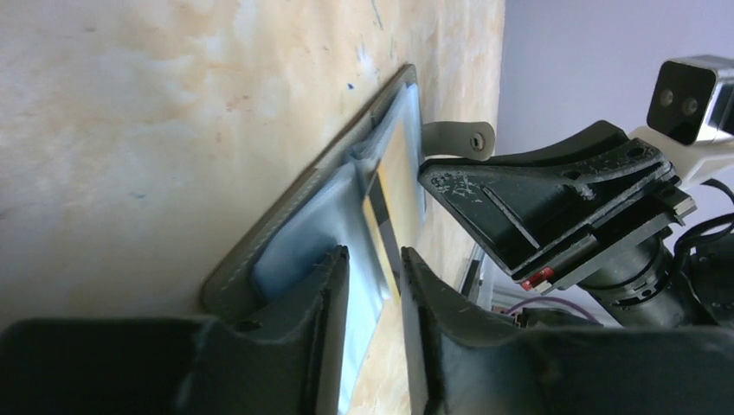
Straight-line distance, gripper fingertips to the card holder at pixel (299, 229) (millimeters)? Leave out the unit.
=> 37
